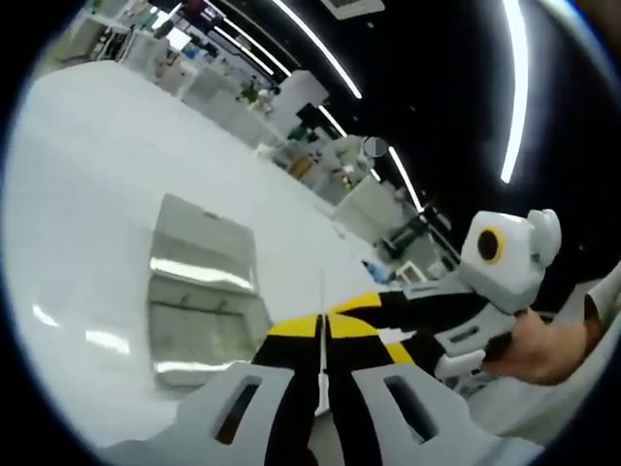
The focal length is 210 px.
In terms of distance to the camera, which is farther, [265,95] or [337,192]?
[265,95]

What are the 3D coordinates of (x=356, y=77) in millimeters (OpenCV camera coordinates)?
(804, -3196, 3579)

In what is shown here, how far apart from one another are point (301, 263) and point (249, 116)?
0.949 metres

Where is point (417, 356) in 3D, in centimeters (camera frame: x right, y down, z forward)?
(5.7, 7.6, 9.2)

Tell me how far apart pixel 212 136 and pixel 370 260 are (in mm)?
1121

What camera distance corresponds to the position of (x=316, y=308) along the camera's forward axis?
1.456 ft

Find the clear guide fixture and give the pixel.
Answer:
(199, 291)

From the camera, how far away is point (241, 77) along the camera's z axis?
390.7cm

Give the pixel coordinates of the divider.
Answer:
[323,339]

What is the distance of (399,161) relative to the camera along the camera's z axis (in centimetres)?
461.6

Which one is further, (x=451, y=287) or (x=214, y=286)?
(x=214, y=286)

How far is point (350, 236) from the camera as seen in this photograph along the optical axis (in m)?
1.376

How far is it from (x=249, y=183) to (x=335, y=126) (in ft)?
16.766

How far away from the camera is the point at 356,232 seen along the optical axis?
1519mm

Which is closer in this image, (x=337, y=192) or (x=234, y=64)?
(x=337, y=192)

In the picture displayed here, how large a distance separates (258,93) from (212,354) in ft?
11.570

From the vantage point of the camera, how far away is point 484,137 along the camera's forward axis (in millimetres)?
2112

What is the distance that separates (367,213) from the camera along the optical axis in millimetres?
1424

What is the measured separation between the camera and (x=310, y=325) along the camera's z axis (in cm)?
9.1
